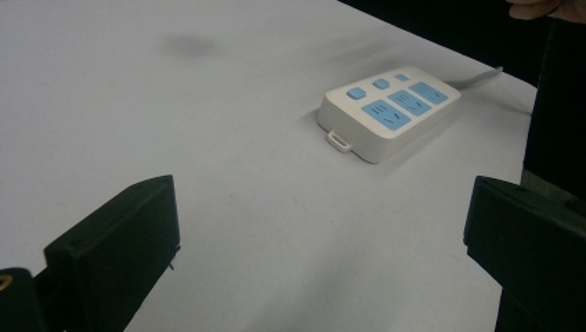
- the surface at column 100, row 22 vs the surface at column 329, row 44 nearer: The surface at column 100, row 22.
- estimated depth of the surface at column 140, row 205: 67 mm.
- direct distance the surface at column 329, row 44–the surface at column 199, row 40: 177 mm.
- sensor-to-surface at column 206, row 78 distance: 284 mm.
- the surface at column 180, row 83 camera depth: 268 mm.
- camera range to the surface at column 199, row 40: 337 mm.
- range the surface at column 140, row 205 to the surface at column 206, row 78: 240 mm.
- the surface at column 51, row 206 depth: 160 mm.
